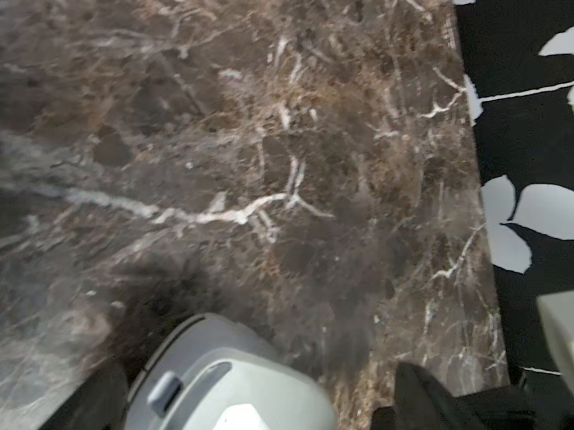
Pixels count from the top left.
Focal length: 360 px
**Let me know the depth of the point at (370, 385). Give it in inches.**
Approximately 11.4 inches.

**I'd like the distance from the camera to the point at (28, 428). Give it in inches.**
Depth: 4.9 inches.

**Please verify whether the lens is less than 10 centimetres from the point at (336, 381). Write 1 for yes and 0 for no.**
0

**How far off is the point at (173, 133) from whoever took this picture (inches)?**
Approximately 6.6 inches.

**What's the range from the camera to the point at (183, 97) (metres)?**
The camera is 0.172 metres from the point at (183, 97).

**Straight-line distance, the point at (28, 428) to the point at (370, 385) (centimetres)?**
I get 22.7 centimetres.

